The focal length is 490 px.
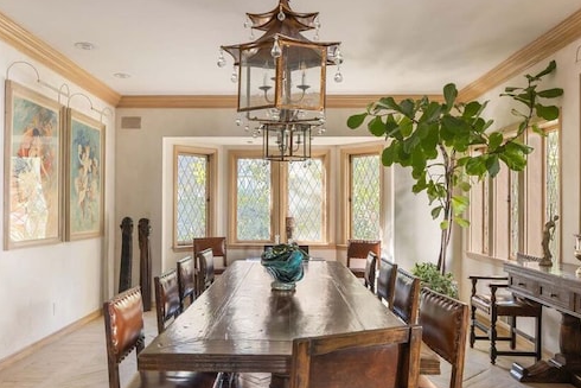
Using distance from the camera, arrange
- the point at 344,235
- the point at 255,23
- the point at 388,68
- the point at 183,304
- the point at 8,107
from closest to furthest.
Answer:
the point at 255,23 < the point at 183,304 < the point at 8,107 < the point at 388,68 < the point at 344,235

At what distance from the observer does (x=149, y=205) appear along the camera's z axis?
20.0 feet

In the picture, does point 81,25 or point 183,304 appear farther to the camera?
point 81,25

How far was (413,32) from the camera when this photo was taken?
397cm

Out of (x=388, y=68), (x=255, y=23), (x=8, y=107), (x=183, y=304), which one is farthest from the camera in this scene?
(x=388, y=68)

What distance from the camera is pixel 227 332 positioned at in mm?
1828

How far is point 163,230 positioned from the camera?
6.06m

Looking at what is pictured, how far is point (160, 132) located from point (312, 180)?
228cm

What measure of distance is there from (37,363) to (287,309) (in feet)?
8.99

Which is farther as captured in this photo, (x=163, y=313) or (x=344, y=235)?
(x=344, y=235)

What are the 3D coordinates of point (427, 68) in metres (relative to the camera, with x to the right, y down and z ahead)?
(1.37, -1.26, 4.95)

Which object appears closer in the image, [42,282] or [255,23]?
[255,23]

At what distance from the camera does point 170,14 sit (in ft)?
11.7

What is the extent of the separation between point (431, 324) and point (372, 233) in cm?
467

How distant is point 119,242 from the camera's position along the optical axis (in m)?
6.12

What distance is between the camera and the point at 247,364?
1.59m

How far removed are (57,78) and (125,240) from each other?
6.83ft

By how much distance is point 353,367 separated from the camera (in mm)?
1335

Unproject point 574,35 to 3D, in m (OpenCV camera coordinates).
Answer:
(2.13, -1.19, 3.74)

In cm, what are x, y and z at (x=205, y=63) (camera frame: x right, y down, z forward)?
(-83, -127, 476)

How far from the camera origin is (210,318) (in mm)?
2054

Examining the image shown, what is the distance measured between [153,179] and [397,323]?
184 inches

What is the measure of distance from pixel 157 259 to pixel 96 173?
131 cm
